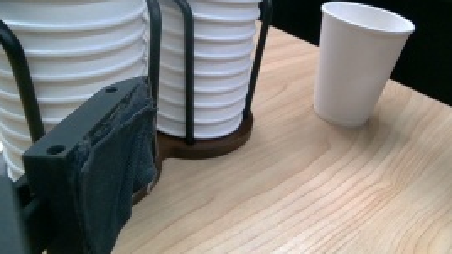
1. How far should the jaws open to grab the cup located at (366, 32)?
around 7.0cm
2. Tell me the distance from the viewpoint to the cup located at (366, 32).
around 31.5cm
3. How long is the cup located at (366, 32) from one end to the other?
around 12.4cm
